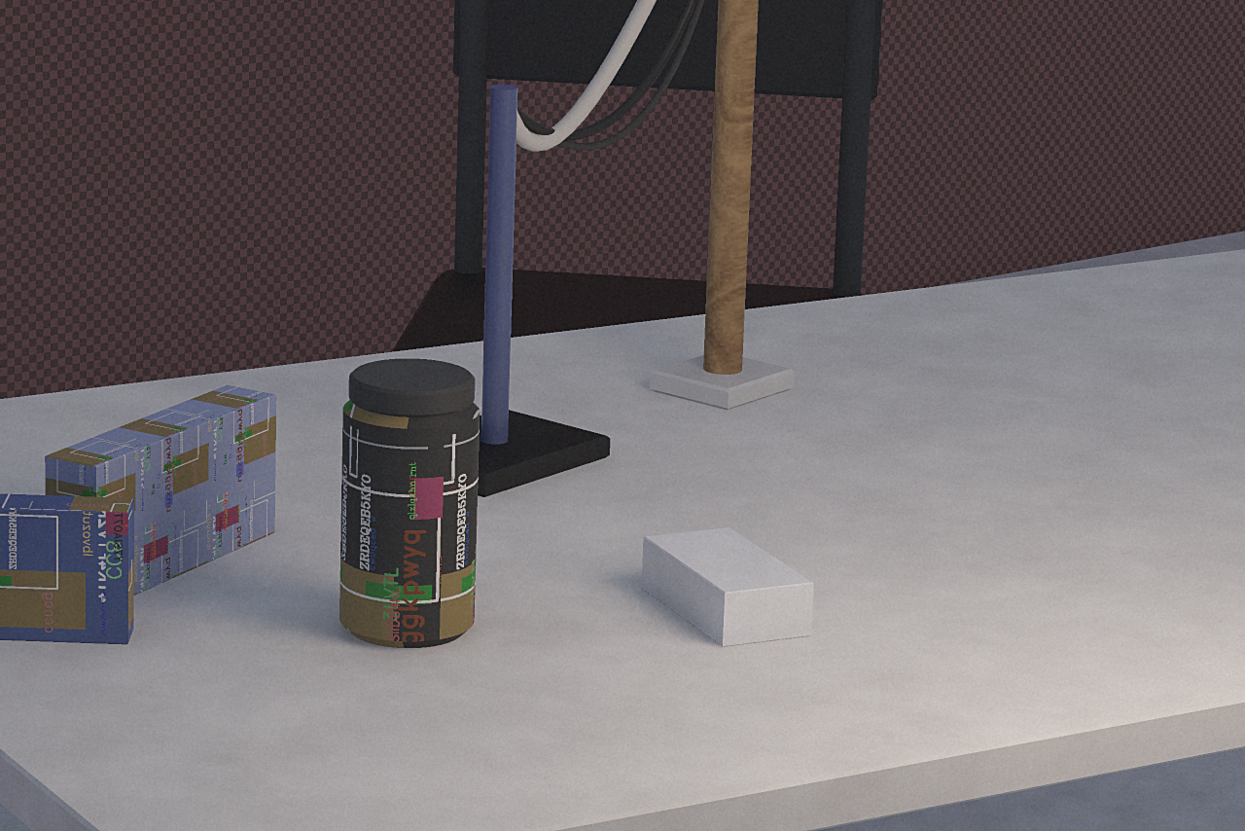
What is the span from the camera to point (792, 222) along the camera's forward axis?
597.0cm

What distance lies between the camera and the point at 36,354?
17.168 ft

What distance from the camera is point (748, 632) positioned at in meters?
2.406

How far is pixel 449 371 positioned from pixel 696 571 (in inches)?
7.21

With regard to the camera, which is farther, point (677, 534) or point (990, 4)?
point (990, 4)

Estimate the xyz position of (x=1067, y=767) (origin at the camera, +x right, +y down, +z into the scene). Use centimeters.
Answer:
(23.7, 18.7, 229.8)

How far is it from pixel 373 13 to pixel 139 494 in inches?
119.70

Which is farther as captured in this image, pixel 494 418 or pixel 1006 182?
pixel 1006 182

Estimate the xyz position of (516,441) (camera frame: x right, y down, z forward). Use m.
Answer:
(-0.066, 0.016, 2.720)

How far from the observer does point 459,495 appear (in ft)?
7.760

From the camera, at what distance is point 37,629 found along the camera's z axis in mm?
2370

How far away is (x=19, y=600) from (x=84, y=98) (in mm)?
2881

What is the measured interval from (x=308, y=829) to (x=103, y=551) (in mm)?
297

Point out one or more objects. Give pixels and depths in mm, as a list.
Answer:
- box (183,479): 2475 mm

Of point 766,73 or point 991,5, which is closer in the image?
point 766,73

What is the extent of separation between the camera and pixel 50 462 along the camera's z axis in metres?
2.413

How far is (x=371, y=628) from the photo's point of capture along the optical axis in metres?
2.378

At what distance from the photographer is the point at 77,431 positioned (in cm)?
275.9
